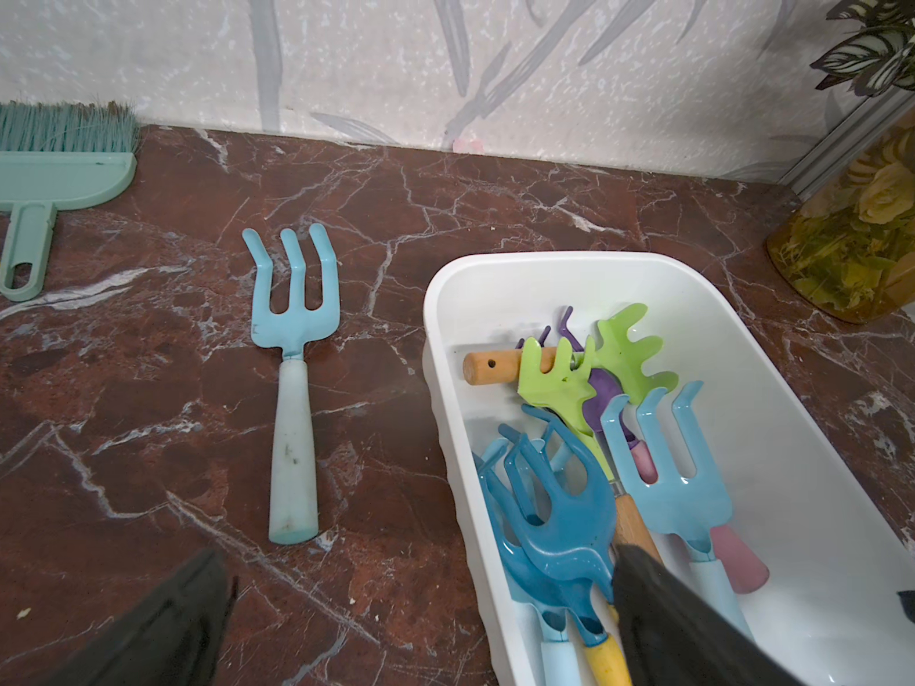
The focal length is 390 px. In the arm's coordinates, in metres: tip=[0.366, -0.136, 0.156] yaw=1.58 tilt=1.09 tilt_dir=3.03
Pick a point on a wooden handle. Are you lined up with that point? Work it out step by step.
Wooden handle: pixel (487, 366)
Going straight down, the gripper lands at: (358, 604)
Error right in the image ~ 0.075 m
Error up in the image ~ 0.131 m
Image right, in the arm's axes = (cos(yaw), sin(yaw)) = (cos(1.58), sin(1.58)) = (-0.009, 1.000)
Image up, in the arm's axes = (-sin(yaw), cos(yaw)) = (-1.000, -0.009)
Move = error right * image right + error up * image up = 0.075 * (-0.009, 1.000) + 0.131 * (-1.000, -0.009) = (-0.132, 0.074) m
Goal = tip + move = (0.366, -0.136) + (-0.132, 0.074) = (0.234, -0.062) m
Distance to move = sqrt((-0.132)**2 + 0.074**2) = 0.151 m
Lined up (within 0.02 m)? 0.151 >= 0.02, so no
